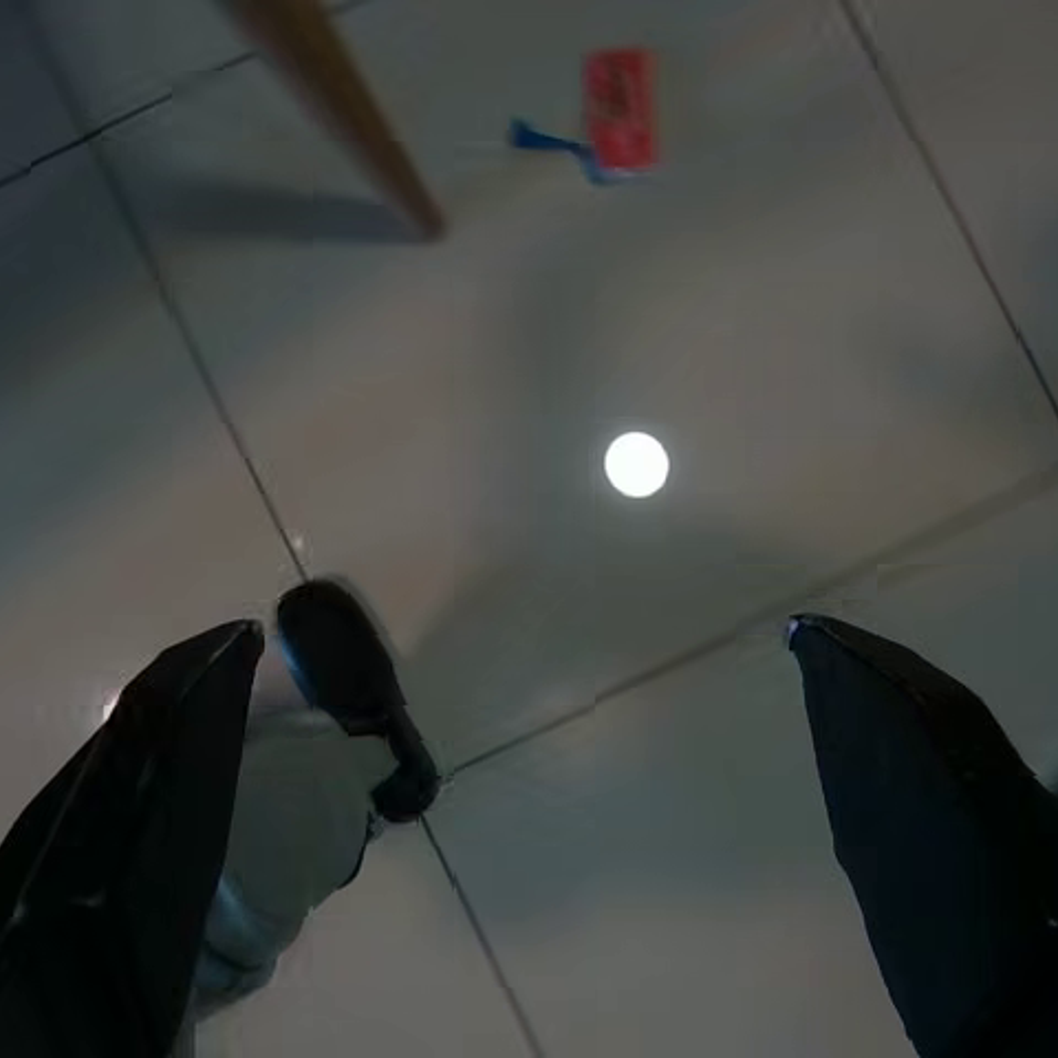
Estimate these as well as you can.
width across the red tag = 52 mm
the red tag size along longest axis = 96 mm
